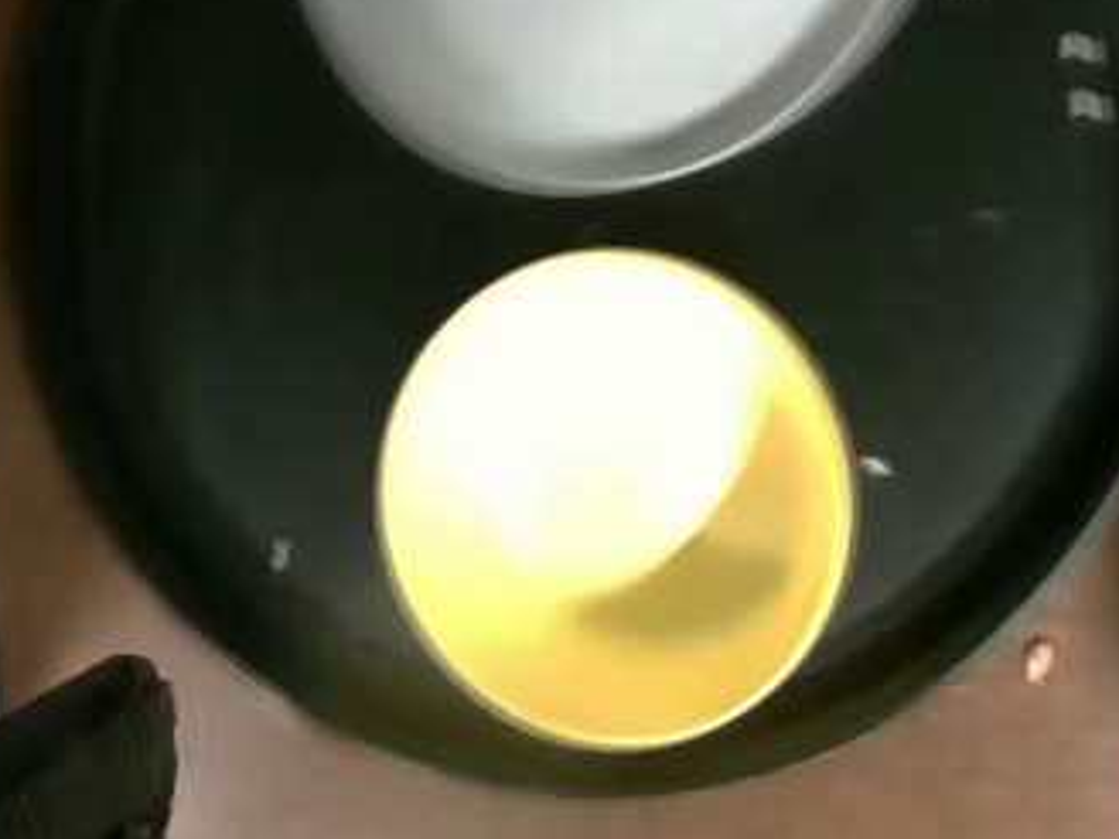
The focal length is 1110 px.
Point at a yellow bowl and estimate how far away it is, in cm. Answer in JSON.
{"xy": [602, 506], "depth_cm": 30.9}
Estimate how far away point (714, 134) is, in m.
0.310
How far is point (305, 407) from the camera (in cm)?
34.8
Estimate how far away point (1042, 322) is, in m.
0.286
